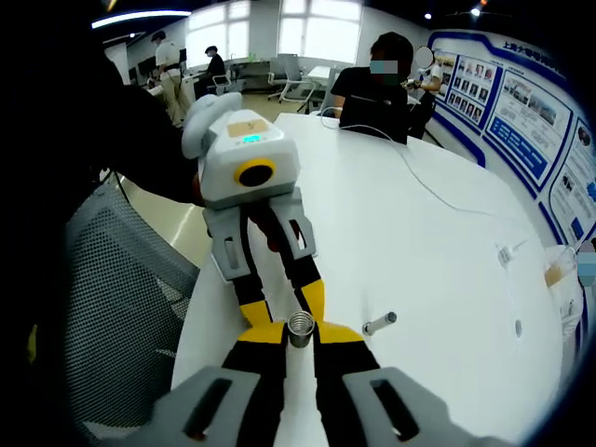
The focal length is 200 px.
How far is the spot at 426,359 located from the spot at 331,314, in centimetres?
Straight line: 14.4 cm.
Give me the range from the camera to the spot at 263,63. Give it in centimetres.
About 284.5 cm from the camera.
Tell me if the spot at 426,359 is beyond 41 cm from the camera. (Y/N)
N
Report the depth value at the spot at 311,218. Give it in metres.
Maybe 0.298 m.
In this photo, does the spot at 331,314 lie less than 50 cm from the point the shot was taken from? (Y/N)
Y
